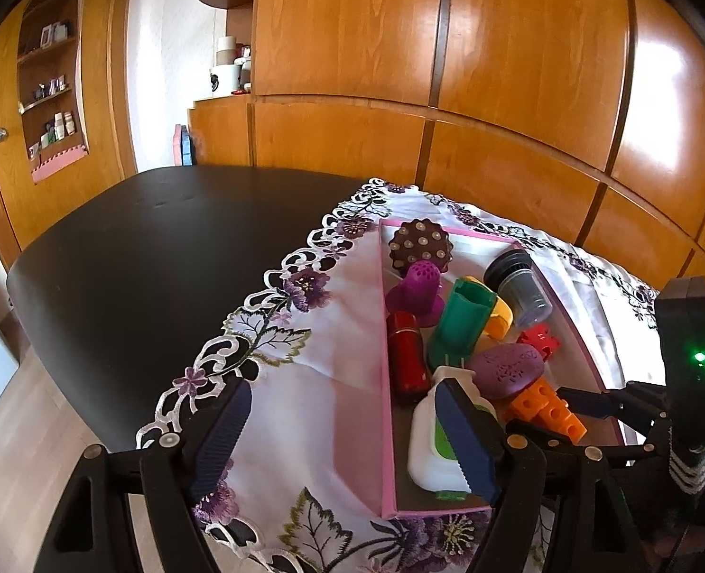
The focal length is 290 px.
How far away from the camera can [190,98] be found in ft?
3.399

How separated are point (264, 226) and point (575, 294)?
44.5cm

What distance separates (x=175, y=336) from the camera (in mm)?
219

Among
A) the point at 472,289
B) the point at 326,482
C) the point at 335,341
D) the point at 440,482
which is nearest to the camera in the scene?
the point at 440,482

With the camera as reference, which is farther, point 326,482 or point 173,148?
point 173,148

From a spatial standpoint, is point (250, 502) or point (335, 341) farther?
point (335, 341)

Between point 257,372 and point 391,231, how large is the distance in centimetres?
22.1

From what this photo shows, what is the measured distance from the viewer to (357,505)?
130mm

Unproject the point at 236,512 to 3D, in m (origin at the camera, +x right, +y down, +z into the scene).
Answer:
(-0.067, 0.130, 0.121)

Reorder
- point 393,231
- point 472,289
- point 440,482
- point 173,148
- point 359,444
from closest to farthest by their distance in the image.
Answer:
1. point 440,482
2. point 359,444
3. point 472,289
4. point 393,231
5. point 173,148

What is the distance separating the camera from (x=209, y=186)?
497 mm

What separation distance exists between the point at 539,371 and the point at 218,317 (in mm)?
271

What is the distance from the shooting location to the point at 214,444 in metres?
0.071

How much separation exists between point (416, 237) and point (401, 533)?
0.246 m

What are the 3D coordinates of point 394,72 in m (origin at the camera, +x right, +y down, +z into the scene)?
(0.081, -0.399, 0.432)

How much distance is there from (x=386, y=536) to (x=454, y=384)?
10.3cm

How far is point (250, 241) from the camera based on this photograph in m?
0.343

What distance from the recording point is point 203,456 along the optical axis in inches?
2.48

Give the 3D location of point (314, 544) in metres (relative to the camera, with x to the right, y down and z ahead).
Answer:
(-0.020, 0.143, 0.114)

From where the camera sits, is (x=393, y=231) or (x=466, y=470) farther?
(x=393, y=231)

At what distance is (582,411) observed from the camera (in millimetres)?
153

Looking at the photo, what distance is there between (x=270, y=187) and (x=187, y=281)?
27.4cm

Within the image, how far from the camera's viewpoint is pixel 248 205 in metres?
0.428
